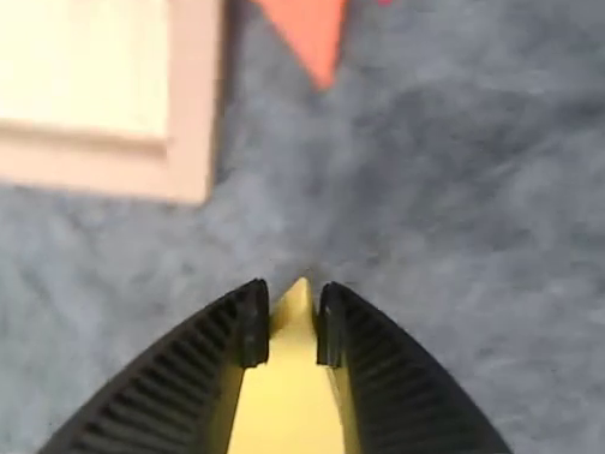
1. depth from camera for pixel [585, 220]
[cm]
14.1 cm
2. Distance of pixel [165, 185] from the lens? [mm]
130 mm
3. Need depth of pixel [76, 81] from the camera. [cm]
12.6 cm
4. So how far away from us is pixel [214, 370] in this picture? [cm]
9.9 cm
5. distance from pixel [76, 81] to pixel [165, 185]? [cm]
3.2 cm
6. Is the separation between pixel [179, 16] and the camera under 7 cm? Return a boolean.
false
